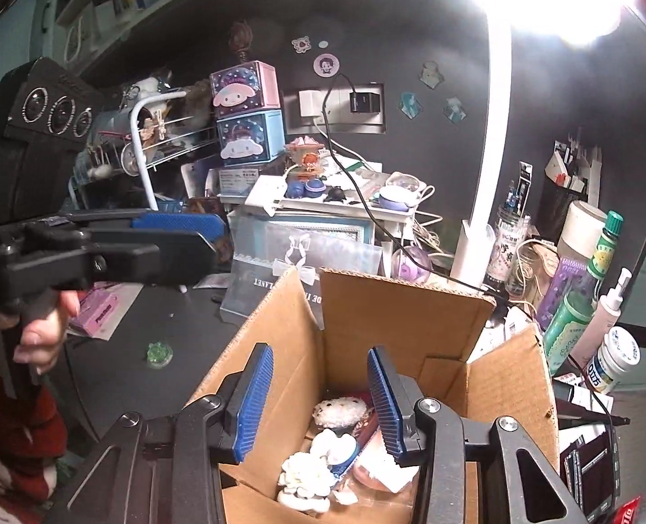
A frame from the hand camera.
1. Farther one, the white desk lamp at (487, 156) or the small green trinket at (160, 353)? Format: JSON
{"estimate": "small green trinket"}
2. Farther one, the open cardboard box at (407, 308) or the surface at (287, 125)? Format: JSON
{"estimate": "surface at (287, 125)"}
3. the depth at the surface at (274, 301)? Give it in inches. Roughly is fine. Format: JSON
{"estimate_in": 7}
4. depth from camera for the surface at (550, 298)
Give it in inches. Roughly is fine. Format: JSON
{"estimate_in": 12}
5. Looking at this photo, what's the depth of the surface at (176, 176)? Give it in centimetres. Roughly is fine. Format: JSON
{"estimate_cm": 52}
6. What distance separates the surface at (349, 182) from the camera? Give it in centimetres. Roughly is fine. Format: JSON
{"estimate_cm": 42}
